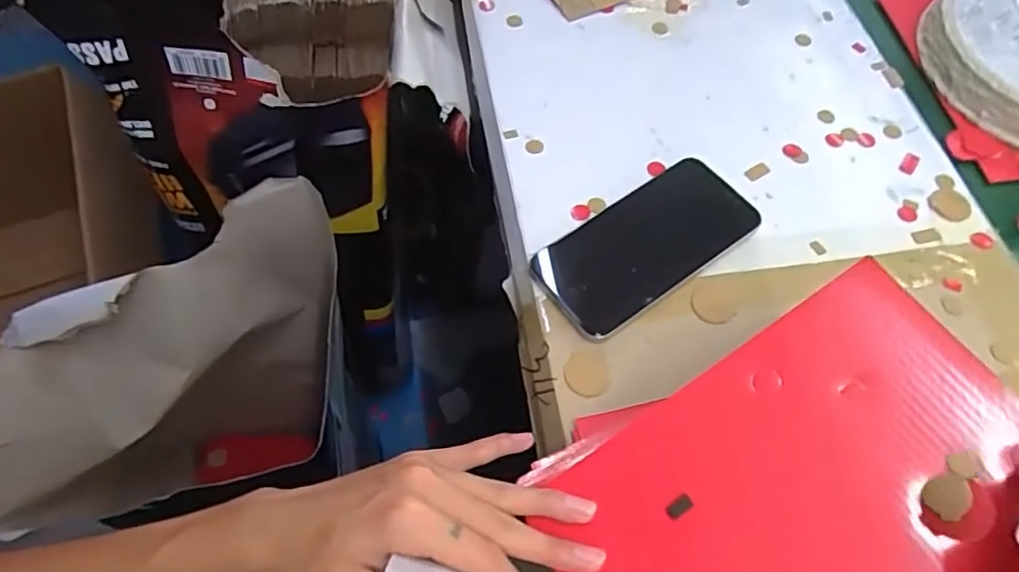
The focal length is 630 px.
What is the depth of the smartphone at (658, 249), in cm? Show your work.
Edge pixels: (556, 305), (727, 183)
Physical size across the line of sight ≈ 14.3 cm
Apparent size = √((727 - 556)² + (305 - 183)²) = 210 px
Distance from the camera = focal length · physical size / apparent size = 630 · 14.3 / 210 = 42.9 cm
